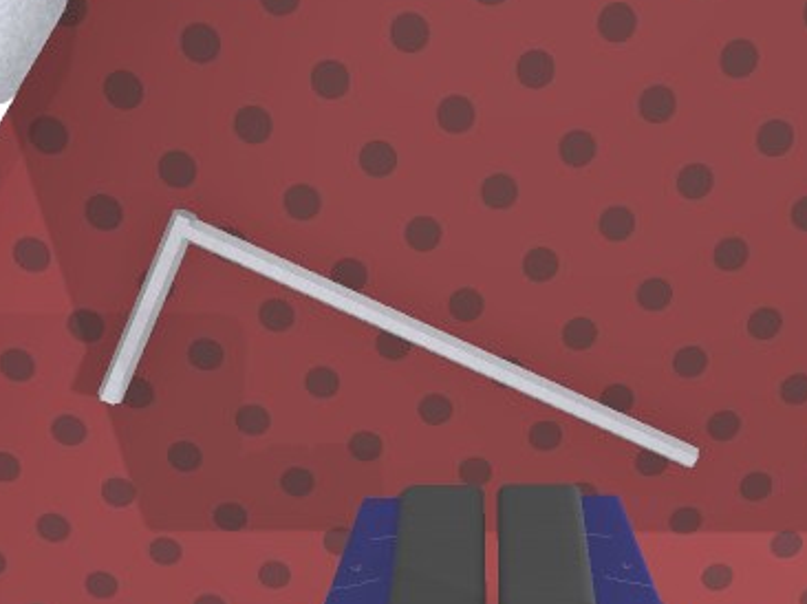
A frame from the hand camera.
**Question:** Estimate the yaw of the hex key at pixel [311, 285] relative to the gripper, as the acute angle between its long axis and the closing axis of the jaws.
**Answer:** 28 deg

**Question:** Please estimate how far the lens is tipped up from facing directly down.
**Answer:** 20 deg

